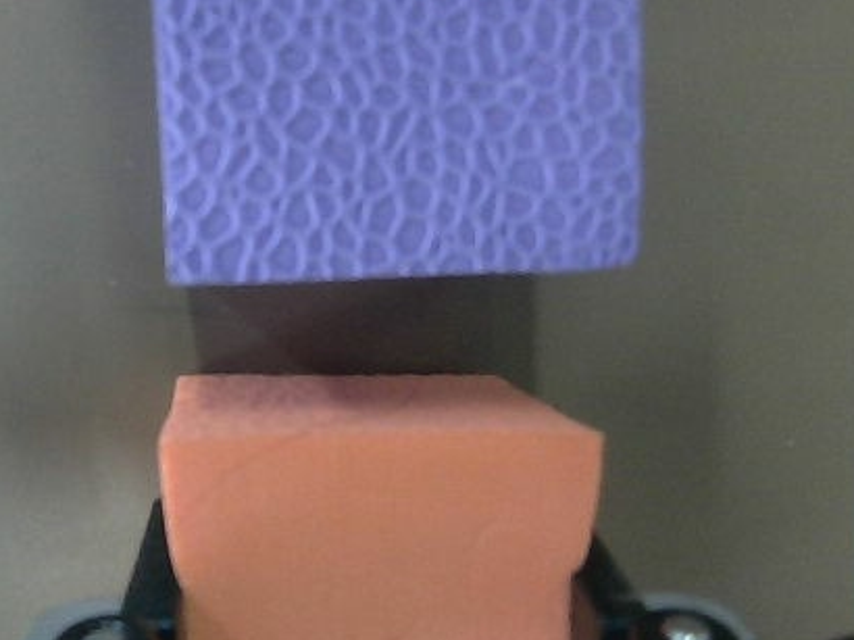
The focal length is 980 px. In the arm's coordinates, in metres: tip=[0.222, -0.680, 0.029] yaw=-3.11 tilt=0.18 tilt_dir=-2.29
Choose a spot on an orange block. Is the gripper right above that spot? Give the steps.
Orange block: at (371, 586)
Going straight down, the gripper lands at: (366, 548)
Error right in the picture ≈ -0.005 m
Error up in the picture ≈ 0.005 m, ignoring height (the point only appears below the landing spot because of the viewpoint)
Picture right, in the arm's axes = (cos(yaw), sin(yaw)) = (cos(-3.11), sin(-3.11)) = (-1.000, -0.032)
Picture up, in the arm's axes = (-sin(yaw), cos(yaw)) = (0.032, -1.000)
Move = error right * picture right + error up * picture up = -0.005 * (-1.000, -0.032) + 0.005 * (0.032, -1.000) = (0.005, -0.005) m
Target = tip + move = (0.222, -0.680) + (0.005, -0.005) = (0.227, -0.685) m
Length of the move = sqrt(0.005^2 + (-0.005)^2) = 0.007 m
Lined up (within 0.02 m)? 0.007 < 0.02, so yes
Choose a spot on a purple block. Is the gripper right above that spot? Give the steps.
Purple block: at (400, 46)
Going straight down, the gripper lands at: (366, 548)
Error right in the picture ≈ -0.002 m
Error up in the picture ≈ 0.073 m
Picture right, in the arm's axes = (cos(yaw), sin(yaw)) = (cos(-3.11), sin(-3.11)) = (-1.000, -0.032)
Picture up, in the arm's axes = (-sin(yaw), cos(yaw)) = (0.032, -1.000)
Move = error right * picture right + error up * picture up = -0.002 * (-1.000, -0.032) + 0.073 * (0.032, -1.000) = (0.004, -0.073) m
Target = tip + move = (0.222, -0.680) + (0.004, -0.073) = (0.226, -0.753) m
Length of the move = sqrt(0.004^2 + (-0.073)^2) = 0.073 m
Lined up (within 0.02 m)? 0.073 >= 0.02, so no
